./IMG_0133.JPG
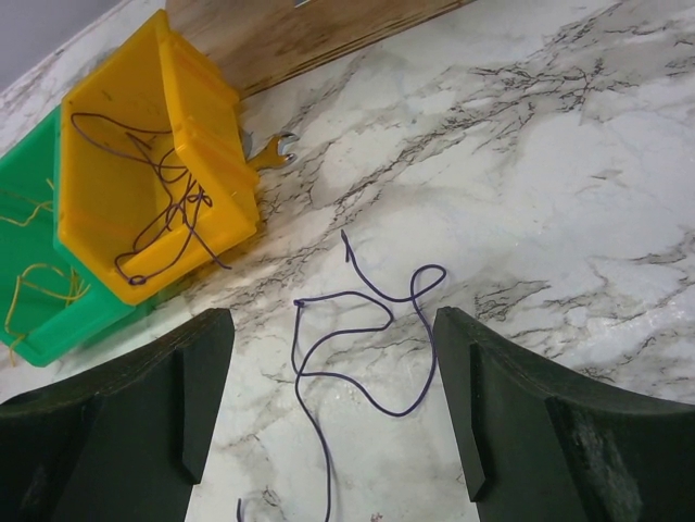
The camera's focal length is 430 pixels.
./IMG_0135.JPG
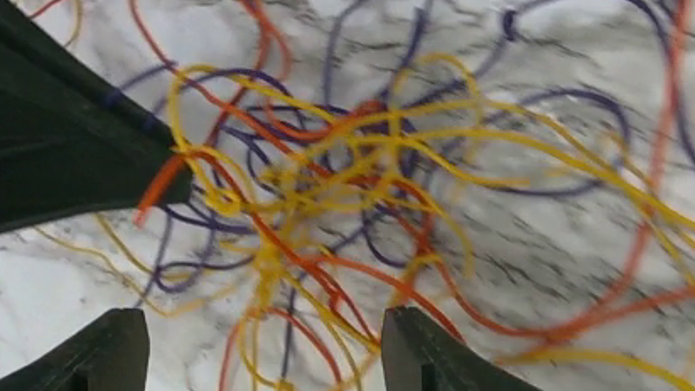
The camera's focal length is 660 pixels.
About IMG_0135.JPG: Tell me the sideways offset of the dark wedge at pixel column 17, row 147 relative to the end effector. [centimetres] Left: 6 centimetres.
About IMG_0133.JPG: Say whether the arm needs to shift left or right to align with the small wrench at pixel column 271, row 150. Left.
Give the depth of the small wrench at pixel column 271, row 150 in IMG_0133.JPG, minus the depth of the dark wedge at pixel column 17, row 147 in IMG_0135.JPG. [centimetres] 17 centimetres.
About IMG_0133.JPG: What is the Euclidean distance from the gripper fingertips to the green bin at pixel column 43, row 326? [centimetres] Approx. 30 centimetres.
